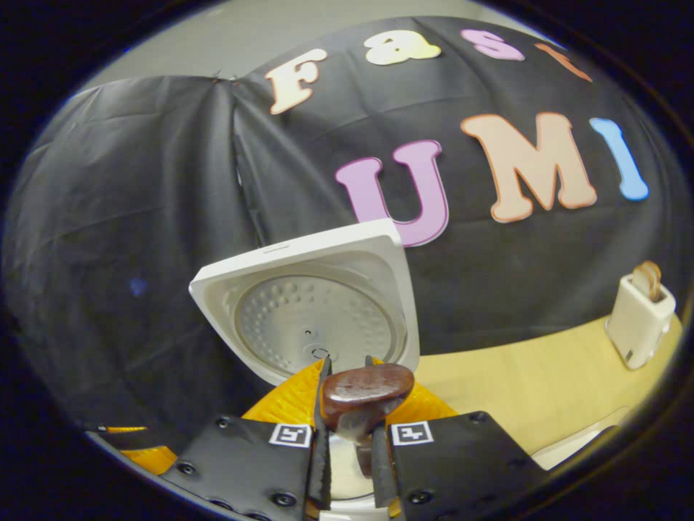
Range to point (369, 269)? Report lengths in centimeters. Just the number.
19.1
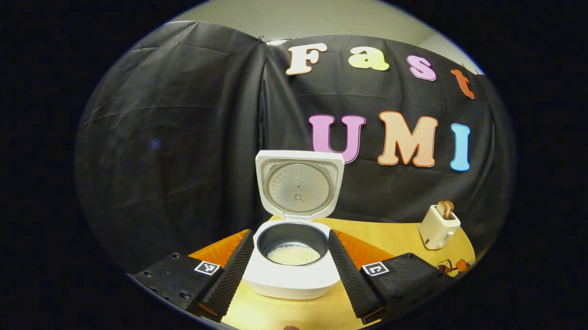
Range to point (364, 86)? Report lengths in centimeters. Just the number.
58.9
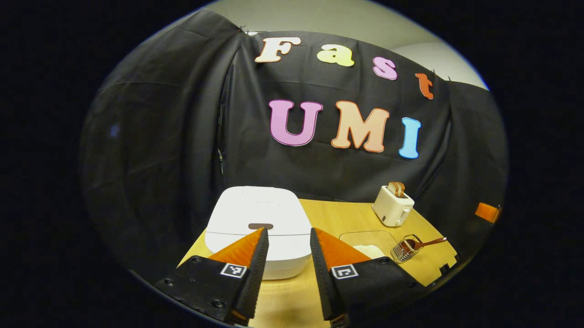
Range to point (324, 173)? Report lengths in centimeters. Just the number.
82.5
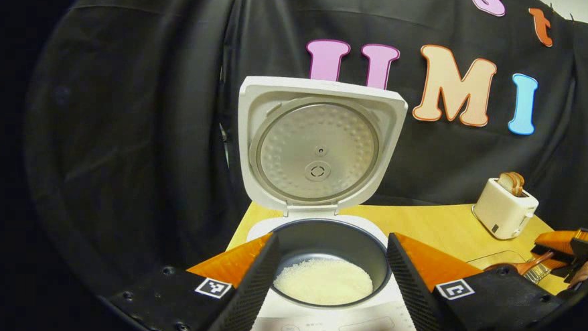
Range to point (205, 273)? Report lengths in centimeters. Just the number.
9.2
